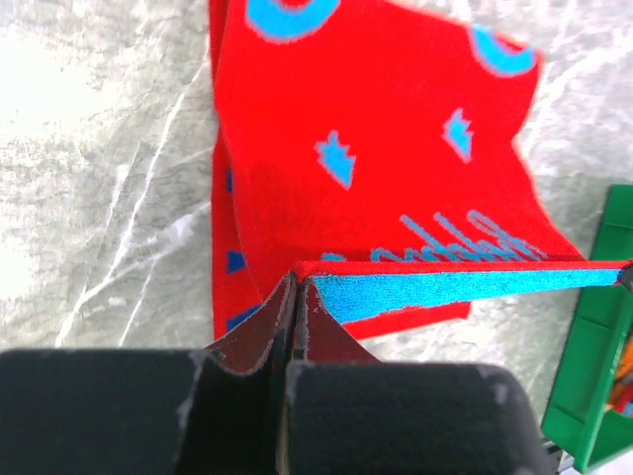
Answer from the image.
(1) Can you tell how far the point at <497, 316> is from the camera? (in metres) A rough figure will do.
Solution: approximately 0.41 m
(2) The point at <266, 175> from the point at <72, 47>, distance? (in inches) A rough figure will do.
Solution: approximately 4 in
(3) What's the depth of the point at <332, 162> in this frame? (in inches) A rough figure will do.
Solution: approximately 10 in
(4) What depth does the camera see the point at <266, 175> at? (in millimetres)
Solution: approximately 234 mm
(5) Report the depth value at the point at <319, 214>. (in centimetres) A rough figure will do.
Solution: approximately 25 cm
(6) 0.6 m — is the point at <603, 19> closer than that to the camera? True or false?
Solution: true
